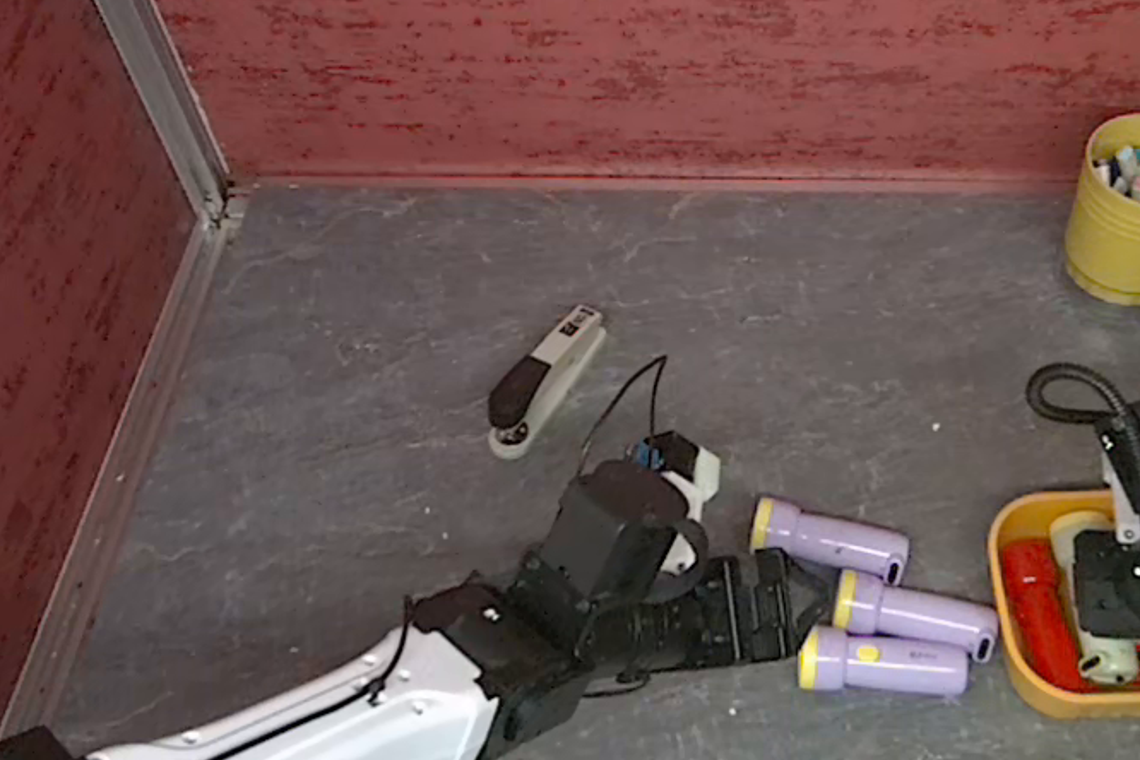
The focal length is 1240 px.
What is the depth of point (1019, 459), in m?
1.041
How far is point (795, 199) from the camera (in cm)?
123.5
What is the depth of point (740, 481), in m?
1.020
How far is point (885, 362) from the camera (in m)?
1.107
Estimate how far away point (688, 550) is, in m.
0.674
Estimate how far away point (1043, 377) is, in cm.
74.4
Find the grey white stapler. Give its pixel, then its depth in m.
(570, 348), 1.059 m
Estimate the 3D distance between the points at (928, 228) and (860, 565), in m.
0.391
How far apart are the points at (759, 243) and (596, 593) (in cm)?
57.9
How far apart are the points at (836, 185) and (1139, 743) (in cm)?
60.2
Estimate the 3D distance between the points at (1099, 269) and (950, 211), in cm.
17.6
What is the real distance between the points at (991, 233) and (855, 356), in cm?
20.1
